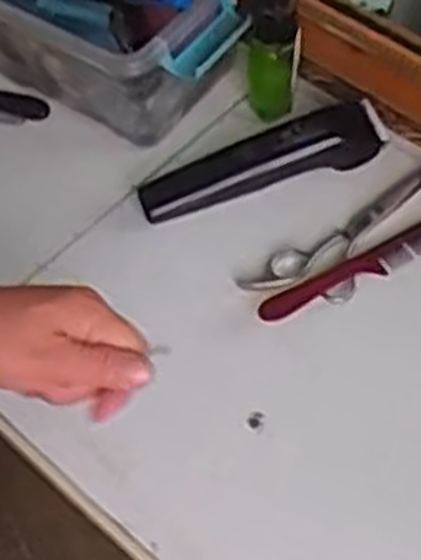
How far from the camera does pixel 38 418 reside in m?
0.603

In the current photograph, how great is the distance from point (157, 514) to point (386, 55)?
344mm

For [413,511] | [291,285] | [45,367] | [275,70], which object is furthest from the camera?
[275,70]

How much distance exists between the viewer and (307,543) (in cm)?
55.5

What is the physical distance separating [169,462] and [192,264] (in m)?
0.141

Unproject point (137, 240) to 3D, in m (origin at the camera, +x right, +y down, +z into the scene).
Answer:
(-0.050, -0.027, 0.687)

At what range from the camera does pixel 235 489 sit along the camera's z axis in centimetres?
57.7

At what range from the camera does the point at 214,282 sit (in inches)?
26.00

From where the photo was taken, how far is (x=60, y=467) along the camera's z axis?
1.946 feet

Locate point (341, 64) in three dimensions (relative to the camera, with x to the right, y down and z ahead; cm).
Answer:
(9.4, -15.4, 71.2)

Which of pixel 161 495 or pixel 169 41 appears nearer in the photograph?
pixel 161 495

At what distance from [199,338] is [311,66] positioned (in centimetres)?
22.9

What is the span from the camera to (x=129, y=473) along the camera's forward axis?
23.07 inches

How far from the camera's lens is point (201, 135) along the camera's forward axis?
0.737m

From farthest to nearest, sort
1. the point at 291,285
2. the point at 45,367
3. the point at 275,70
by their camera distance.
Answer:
the point at 275,70 → the point at 291,285 → the point at 45,367

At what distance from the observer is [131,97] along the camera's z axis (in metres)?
0.684

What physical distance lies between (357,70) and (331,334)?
20.0cm

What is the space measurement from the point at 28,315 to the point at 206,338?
18.3 cm

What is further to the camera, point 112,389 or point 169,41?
point 169,41

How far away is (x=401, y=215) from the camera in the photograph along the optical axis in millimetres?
675

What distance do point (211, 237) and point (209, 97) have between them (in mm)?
119

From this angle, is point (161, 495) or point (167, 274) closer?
point (161, 495)

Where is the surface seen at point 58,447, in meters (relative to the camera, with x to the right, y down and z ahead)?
(-0.089, 0.099, 0.596)
